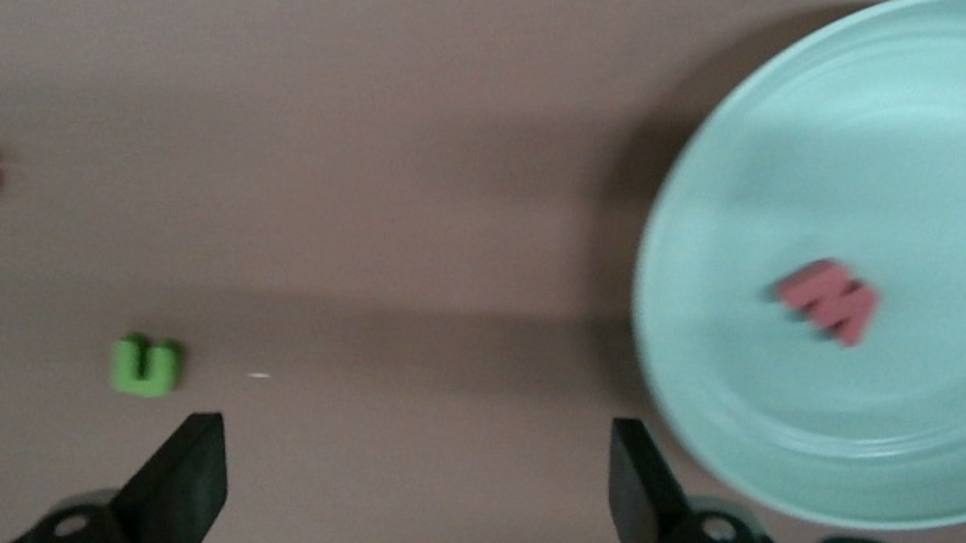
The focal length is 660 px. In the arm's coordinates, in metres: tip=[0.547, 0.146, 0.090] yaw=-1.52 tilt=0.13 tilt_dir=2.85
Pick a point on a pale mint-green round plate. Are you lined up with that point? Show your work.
Pale mint-green round plate: pixel (855, 153)
Where the gripper would land: (446, 290)
Offset right in the image ~ 0.147 m
Offset up in the image ~ 0.056 m
Image right, in the arm's axes = (cos(yaw), sin(yaw)) = (cos(-1.52), sin(-1.52)) = (0.051, -0.999)
Image up, in the arm's axes = (-sin(yaw), cos(yaw)) = (0.999, 0.051)
Move = offset right * image right + offset up * image up = 0.147 * (0.051, -0.999) + 0.056 * (0.999, 0.051) = (0.063, -0.144) m
Target = tip + move = (0.547, 0.146) + (0.063, -0.144) = (0.610, 0.002) m
Distance to move = sqrt(0.063**2 + (-0.144)**2) = 0.157 m
Lined up (within 0.02 m)? 0.157 >= 0.02, so no
